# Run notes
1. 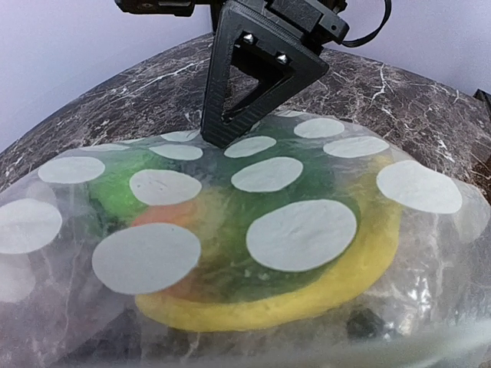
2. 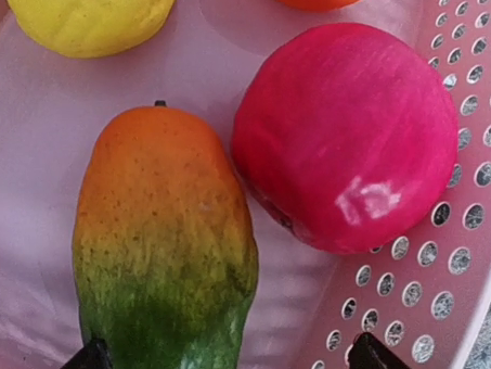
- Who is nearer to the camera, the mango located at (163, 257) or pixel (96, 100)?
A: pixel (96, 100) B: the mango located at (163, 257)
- B
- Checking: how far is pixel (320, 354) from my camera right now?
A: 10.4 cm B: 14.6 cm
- B
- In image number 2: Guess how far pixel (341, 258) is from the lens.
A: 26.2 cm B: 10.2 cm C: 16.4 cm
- C
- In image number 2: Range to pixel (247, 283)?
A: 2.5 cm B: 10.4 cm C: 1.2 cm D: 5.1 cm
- B
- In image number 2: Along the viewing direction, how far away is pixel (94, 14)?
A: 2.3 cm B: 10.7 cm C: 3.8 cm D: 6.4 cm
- B
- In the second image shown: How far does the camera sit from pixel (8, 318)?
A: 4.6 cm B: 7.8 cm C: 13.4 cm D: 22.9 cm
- C
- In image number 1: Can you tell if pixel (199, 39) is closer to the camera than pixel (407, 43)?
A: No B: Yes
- A
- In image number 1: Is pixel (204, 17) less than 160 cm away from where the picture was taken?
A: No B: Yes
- B
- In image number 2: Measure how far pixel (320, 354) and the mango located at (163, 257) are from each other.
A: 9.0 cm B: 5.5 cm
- A
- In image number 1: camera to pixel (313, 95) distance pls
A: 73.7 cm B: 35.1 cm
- B
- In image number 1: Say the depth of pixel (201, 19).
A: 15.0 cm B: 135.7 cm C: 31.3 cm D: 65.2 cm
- D
